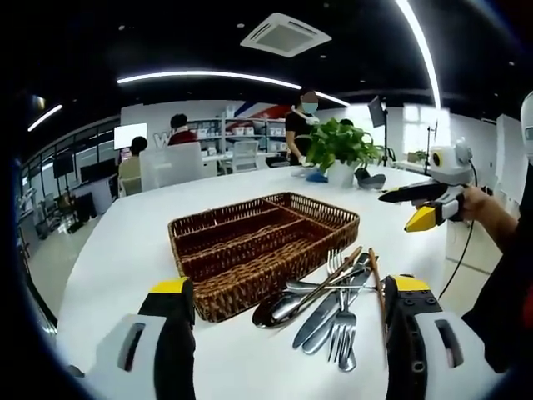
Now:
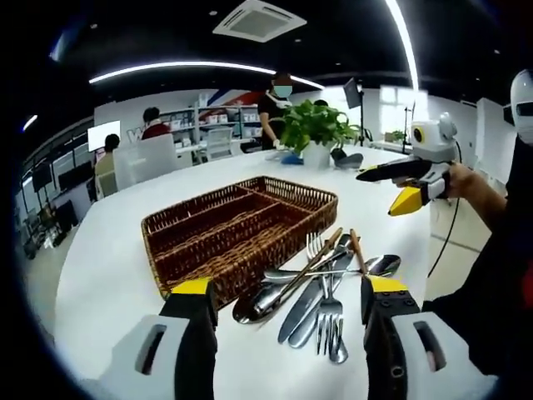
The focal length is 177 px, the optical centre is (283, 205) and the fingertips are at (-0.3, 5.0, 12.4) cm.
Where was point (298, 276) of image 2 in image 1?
[317, 289]
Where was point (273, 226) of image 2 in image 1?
[297, 240]
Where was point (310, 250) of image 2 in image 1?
[330, 265]
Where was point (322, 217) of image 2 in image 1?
[344, 235]
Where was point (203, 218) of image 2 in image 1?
[229, 227]
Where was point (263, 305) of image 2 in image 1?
[281, 313]
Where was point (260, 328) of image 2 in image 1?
[276, 334]
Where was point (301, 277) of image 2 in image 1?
[320, 290]
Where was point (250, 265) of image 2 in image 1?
[274, 275]
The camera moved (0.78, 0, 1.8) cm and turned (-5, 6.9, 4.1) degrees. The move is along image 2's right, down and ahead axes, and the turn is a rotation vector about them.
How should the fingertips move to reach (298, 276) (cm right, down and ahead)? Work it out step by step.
In image 1: (317, 289)
Lens distortion: small
Without the rotation = (317, 289) rotated by (5, -6.9, -4.1) degrees = (300, 268)
Disparity in y = 268 − 276 = -8 px, too small to triangulate
Depth by eye ≈ 21.1 cm
Right of the camera ≈ 1.9 cm
Down from the camera ≈ 9.1 cm
From the fingertips = (right, down, depth) − fingertips = (1.9, 9.1, 21.1) − (-0.3, 5.0, 12.4) = (2.2, 4.1, 8.7) cm
Between the fingers? no
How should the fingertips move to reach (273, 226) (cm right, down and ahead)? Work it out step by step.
In image 1: (297, 240)
Lens distortion: small
Without the rotation = (297, 240) rotated by (5, -6.9, -4.1) degrees = (277, 224)
Disparity in x = 277 − 273 = 4 px, too small to triangulate
Depth by eye ≈ 34.0 cm
Right of the camera = (x − centre x) × depth / focal length = (273 − 283) × 34.0 / 177 = -1.9 cm
Down from the camera = (y − centre y) × depth / focal length = (226 − 205) × 34.0 / 177 = 4.0 cm
From the fingertips = (right, down, depth) − fingertips = (-1.9, 4.0, 34.0) − (-0.3, 5.0, 12.4) = (-1.6, -1.0, 21.6) cm
Between the fingers? no
